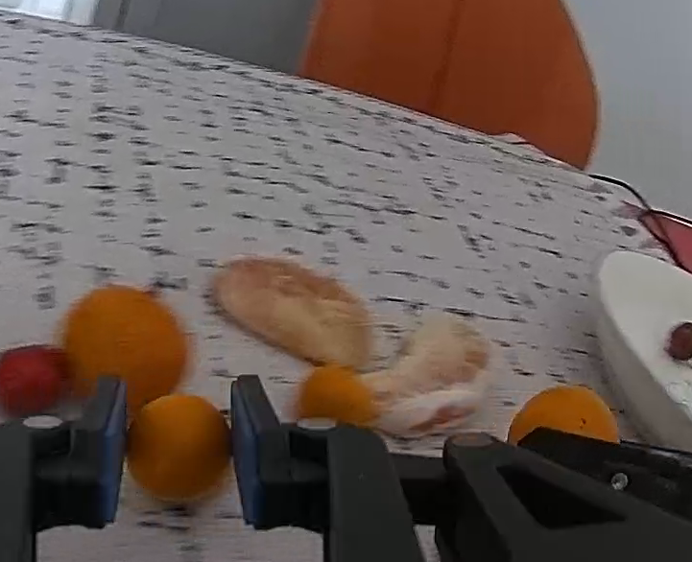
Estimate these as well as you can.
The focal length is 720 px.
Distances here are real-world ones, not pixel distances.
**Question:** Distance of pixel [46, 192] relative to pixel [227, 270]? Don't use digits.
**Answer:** Nine centimetres

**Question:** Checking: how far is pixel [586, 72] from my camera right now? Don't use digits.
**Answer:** Ninety-three centimetres

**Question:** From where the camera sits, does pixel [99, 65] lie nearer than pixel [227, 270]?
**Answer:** No

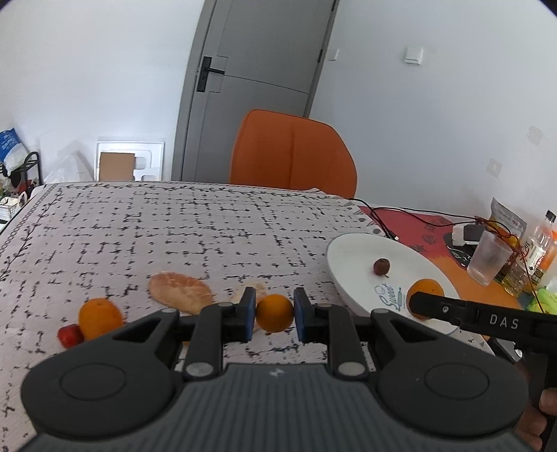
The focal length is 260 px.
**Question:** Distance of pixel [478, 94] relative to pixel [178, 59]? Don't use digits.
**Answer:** One hundred fifty-five centimetres

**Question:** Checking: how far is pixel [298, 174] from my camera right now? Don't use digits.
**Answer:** Eighty-six centimetres

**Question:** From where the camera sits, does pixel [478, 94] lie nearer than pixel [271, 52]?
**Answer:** Yes

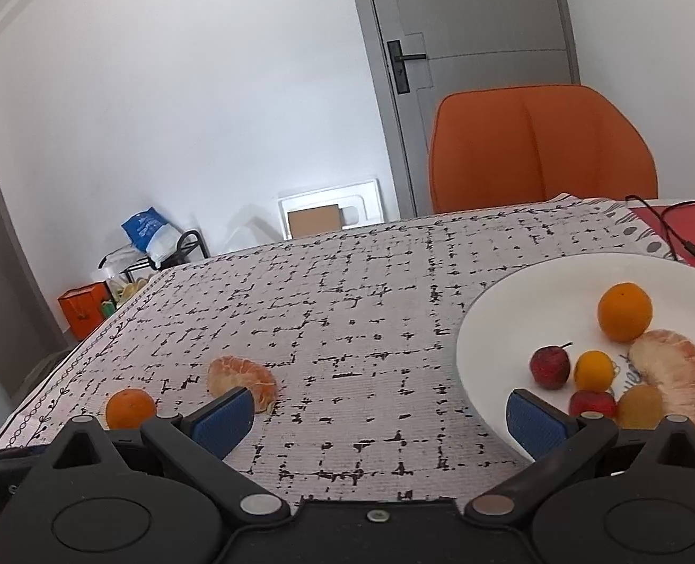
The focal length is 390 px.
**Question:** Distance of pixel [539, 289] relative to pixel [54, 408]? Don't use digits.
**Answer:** Forty-five centimetres

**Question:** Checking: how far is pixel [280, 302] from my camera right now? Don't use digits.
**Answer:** Thirty-eight centimetres

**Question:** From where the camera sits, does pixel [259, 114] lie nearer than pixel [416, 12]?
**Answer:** No

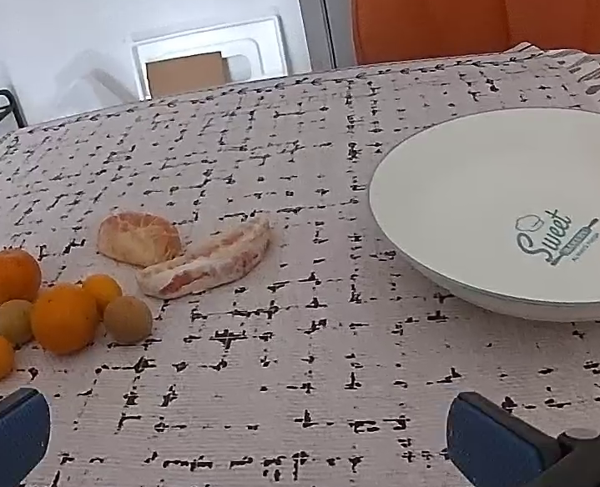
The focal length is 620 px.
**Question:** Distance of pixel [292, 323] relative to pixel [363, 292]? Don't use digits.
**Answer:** Four centimetres

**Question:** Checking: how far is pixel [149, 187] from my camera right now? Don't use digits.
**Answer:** Forty-seven centimetres

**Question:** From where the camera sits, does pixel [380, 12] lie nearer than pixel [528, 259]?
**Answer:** No

